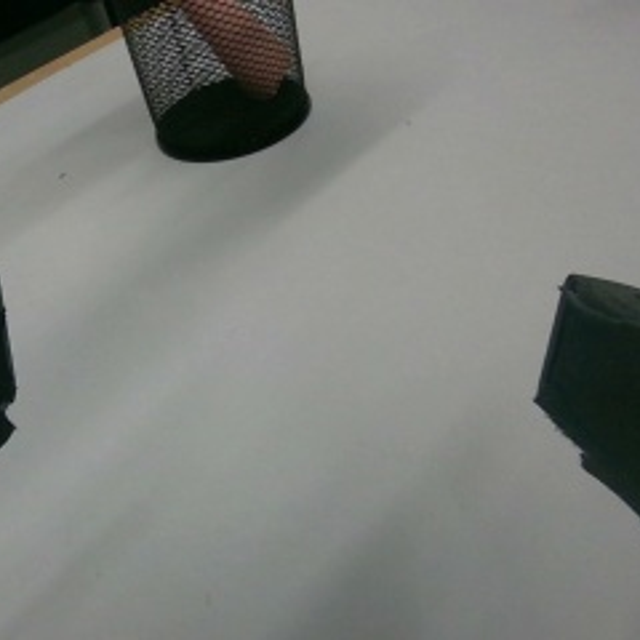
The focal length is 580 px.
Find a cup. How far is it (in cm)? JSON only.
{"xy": [214, 70], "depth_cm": 25.9}
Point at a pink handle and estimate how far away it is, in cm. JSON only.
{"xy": [249, 41], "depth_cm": 25.0}
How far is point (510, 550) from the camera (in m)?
0.128
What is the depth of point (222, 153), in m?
0.281
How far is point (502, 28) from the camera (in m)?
0.318
